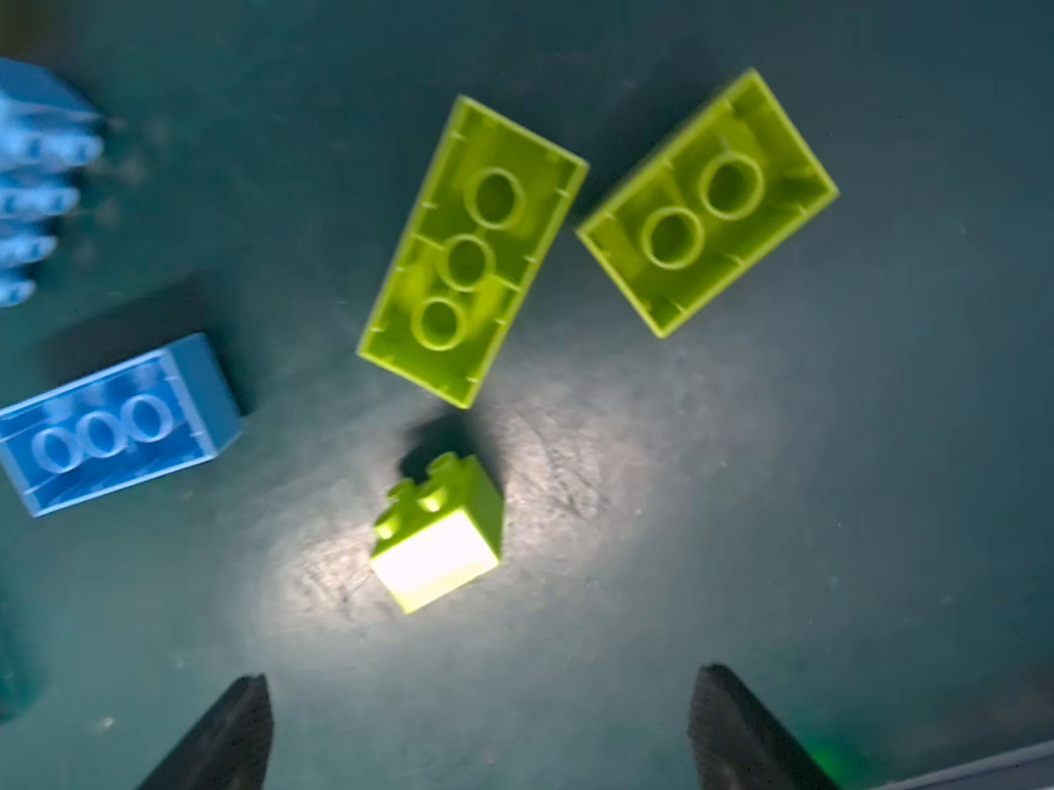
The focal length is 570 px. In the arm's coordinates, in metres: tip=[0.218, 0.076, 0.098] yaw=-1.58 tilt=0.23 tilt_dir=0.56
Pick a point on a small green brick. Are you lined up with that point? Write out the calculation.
Small green brick: pixel (436, 533)
Going straight down, the gripper lands at: (480, 522)
Gap right in the image: about -0.012 m
Gap up in the image: about -0.002 m
Image right, in the arm's axes = (cos(yaw), sin(yaw)) = (cos(-1.58), sin(-1.58)) = (-0.009, -1.000)
Image up, in the arm's axes = (-sin(yaw), cos(yaw)) = (1.000, -0.009)
Move = gap right * image right + gap up * image up = -0.012 * (-0.009, -1.000) + (-0.002) * (1.000, -0.009) = (-0.002, 0.012) m
Target = tip + move = (0.218, 0.076) + (-0.002, 0.012) = (0.216, 0.088) m
Length of the move = sqrt((-0.002)^2 + 0.012^2) = 0.012 m
Lined up (within 0.02 m)? 0.012 < 0.02, so yes
